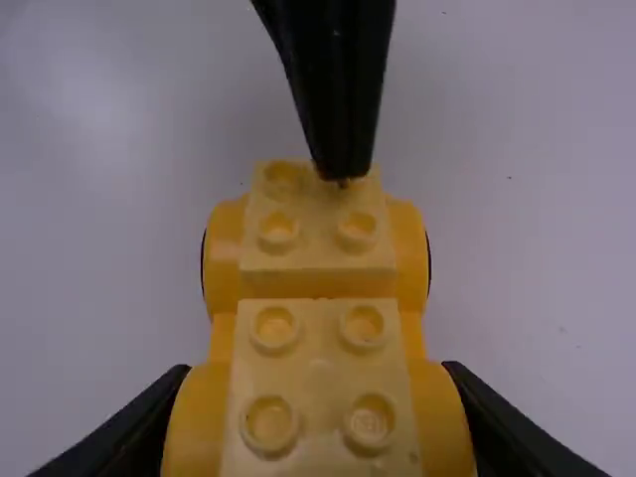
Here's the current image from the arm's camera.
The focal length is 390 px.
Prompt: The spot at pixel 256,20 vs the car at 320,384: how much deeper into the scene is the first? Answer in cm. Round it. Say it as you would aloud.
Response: Seventeen centimetres

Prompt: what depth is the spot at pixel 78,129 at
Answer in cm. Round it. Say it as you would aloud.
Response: Seventeen centimetres

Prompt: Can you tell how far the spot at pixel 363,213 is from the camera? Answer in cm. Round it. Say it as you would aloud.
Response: Nine centimetres

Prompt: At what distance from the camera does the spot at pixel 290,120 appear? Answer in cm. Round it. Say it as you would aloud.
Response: Eighteen centimetres

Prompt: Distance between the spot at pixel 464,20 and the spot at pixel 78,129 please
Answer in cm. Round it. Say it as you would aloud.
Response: Twenty-three centimetres

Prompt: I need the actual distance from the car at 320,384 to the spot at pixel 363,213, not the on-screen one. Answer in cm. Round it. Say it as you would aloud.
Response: Four centimetres

